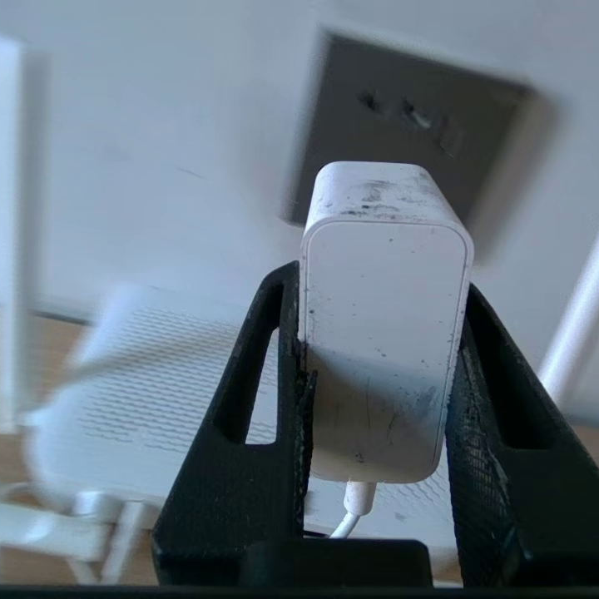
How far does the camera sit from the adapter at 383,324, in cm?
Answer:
Its depth is about 9.7 cm.
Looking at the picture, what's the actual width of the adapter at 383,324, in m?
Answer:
Around 0.029 m, I'd say.
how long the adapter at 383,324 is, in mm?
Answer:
68 mm, roughly.
